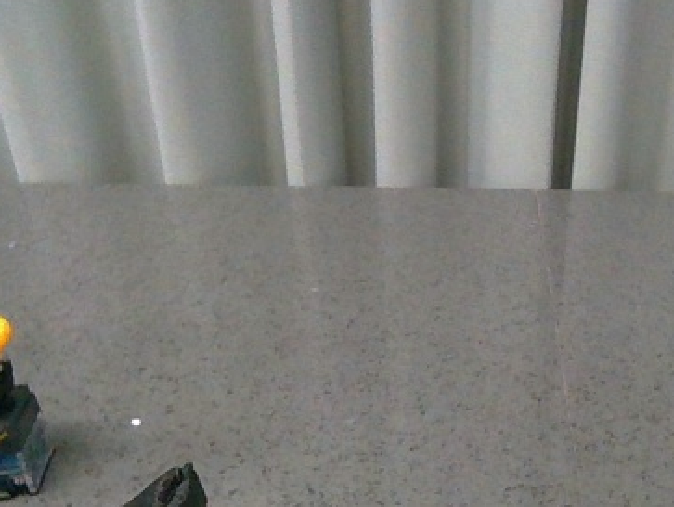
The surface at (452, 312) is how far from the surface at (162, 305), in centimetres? It's about 19 cm.
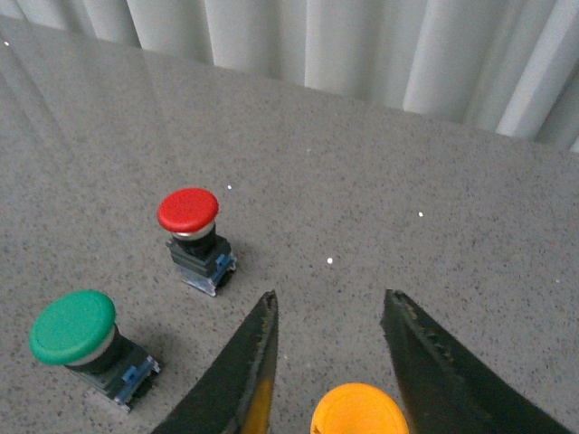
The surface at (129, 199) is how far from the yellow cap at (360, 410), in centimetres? It's about 29 cm.
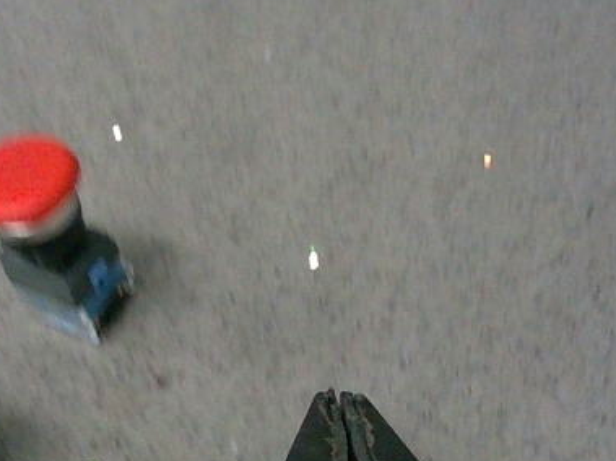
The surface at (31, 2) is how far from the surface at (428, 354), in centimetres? It's about 34 cm.
